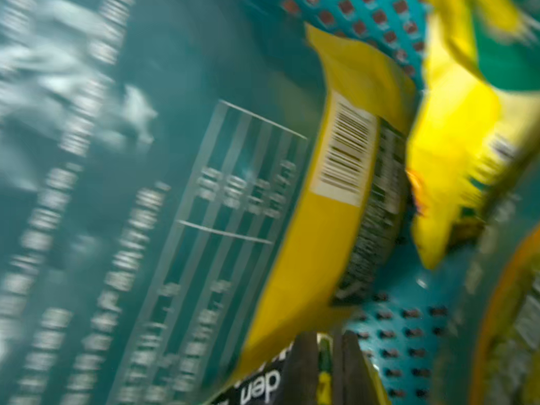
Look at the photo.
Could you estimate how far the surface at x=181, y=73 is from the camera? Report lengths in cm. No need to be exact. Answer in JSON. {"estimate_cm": 10}
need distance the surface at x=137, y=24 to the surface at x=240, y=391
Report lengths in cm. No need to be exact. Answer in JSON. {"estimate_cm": 14}
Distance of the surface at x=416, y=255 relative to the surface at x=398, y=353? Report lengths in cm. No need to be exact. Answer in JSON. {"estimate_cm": 5}
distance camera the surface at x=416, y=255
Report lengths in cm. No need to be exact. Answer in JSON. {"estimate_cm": 18}
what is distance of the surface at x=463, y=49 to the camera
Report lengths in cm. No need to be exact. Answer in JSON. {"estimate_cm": 8}
